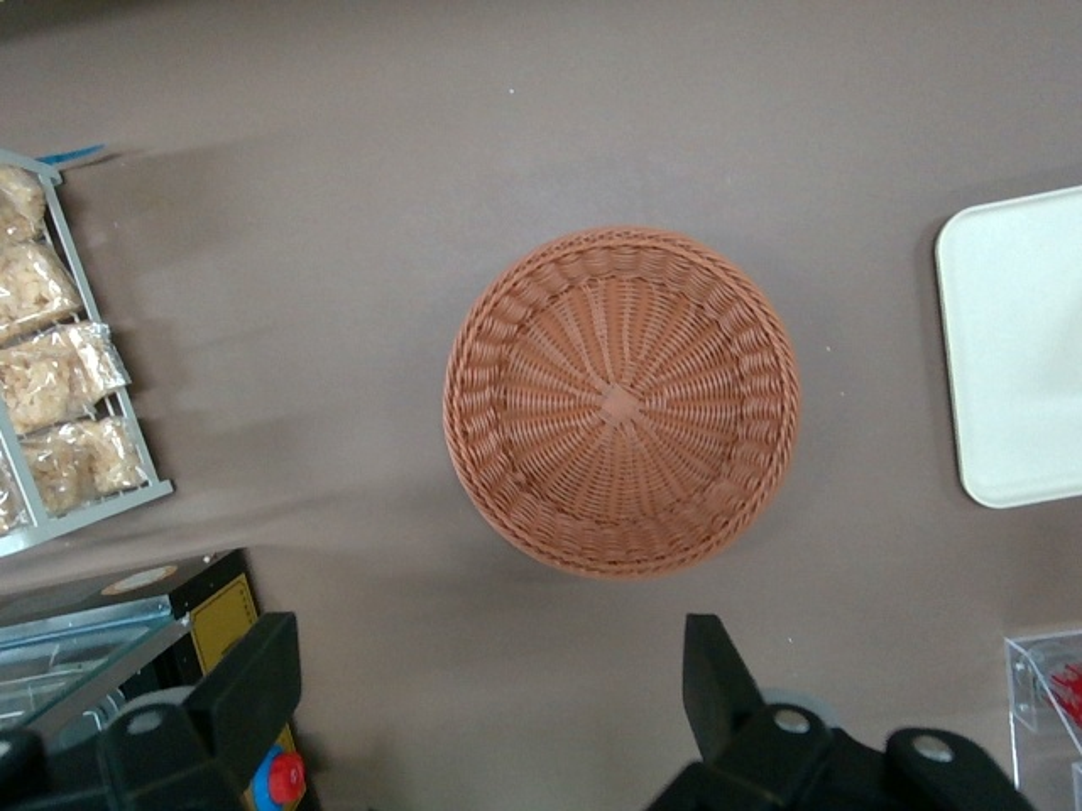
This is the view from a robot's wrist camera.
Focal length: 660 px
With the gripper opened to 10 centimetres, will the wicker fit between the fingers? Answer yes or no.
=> No.
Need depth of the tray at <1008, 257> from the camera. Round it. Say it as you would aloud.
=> Fifty-six centimetres.
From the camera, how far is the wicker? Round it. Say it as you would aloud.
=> Fifty-nine centimetres.
